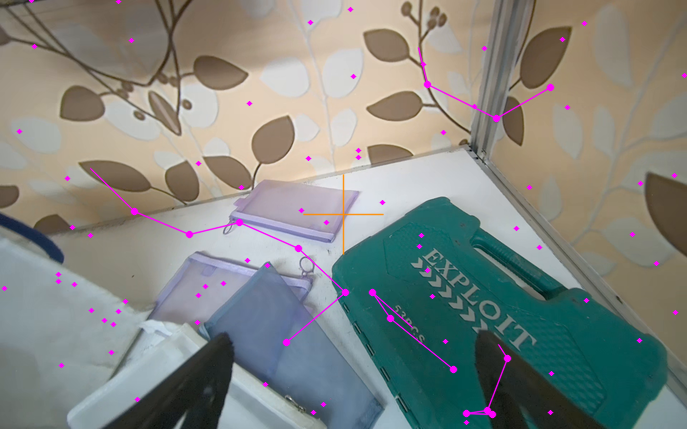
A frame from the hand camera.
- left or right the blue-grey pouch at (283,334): left
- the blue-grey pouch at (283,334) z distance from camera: 28.0 centimetres
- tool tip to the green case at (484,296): 19.8 centimetres
